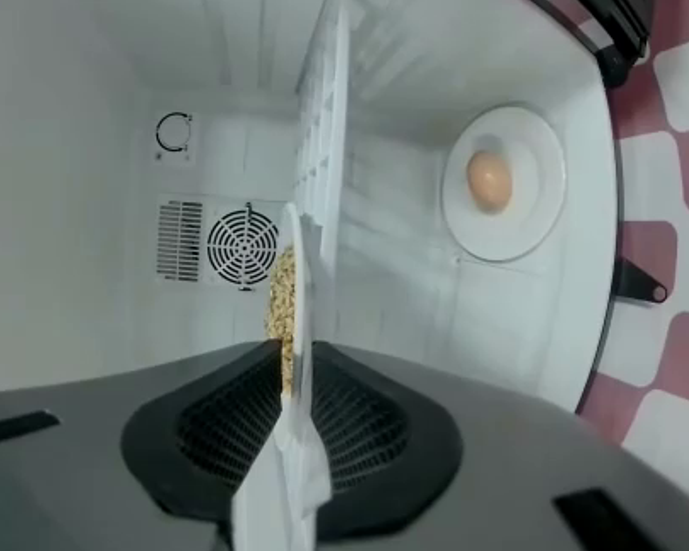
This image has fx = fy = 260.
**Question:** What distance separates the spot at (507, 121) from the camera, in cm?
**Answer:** The spot at (507, 121) has a depth from the camera of 21.4 centimeters.

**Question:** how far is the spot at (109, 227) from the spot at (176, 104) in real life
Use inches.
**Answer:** The distance from the spot at (176, 104) to the spot at (109, 227) is 5.9 inches.

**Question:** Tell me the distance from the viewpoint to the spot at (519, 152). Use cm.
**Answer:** The camera sees the spot at (519, 152) at a depth of 21.4 centimeters.

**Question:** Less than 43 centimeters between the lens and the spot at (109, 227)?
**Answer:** Yes.

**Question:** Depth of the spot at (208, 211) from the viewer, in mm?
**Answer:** Along the camera's viewing axis, the spot at (208, 211) is 241 millimeters out.

